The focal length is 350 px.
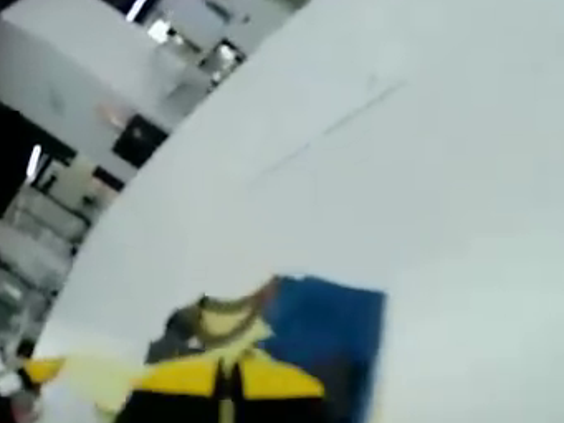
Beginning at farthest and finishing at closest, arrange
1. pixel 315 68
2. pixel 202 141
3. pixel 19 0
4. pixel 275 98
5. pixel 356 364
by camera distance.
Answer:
pixel 19 0 > pixel 202 141 > pixel 275 98 > pixel 315 68 > pixel 356 364

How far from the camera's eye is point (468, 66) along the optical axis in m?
0.269

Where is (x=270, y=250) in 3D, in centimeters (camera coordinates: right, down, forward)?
(-1.2, 4.1, 36.4)

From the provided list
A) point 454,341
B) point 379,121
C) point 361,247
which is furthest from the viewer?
point 379,121

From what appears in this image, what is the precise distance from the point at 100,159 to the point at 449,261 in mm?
3319

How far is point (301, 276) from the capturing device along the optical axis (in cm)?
30.5

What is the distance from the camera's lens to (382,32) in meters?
0.427

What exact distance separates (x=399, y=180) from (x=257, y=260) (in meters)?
0.174

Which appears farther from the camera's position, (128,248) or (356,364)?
(128,248)

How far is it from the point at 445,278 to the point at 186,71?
103.50 inches

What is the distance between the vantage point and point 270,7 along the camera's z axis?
6.493 ft

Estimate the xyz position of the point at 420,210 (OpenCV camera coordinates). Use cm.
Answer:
(10.4, 0.0, 24.4)

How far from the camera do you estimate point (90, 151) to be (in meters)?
2.868

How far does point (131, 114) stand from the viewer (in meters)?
2.577

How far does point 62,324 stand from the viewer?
40.42 inches

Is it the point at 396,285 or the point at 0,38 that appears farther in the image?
the point at 0,38

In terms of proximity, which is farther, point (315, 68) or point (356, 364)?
point (315, 68)

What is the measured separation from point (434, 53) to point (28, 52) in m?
3.088

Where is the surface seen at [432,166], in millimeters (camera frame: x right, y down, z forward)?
(121, -34, 256)

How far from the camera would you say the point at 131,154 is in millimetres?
2621

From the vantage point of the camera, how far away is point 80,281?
1136 mm

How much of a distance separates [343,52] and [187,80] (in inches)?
100.32

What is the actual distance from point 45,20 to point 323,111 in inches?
117.87
